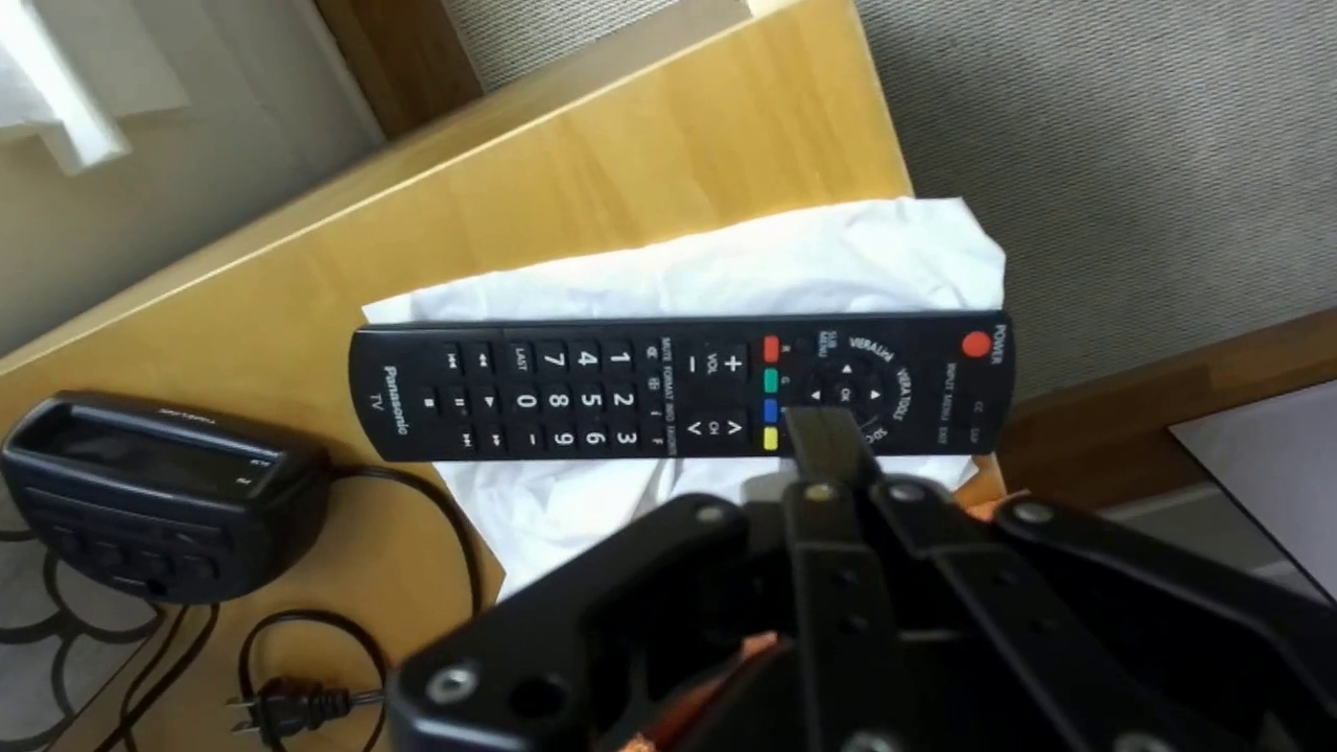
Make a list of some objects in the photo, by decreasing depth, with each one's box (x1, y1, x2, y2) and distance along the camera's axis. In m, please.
black power plug: [228, 677, 383, 750], 0.337 m
black digital alarm clock: [0, 392, 331, 604], 0.253 m
white cloth: [363, 198, 1005, 596], 0.241 m
black remote control: [349, 311, 1014, 462], 0.236 m

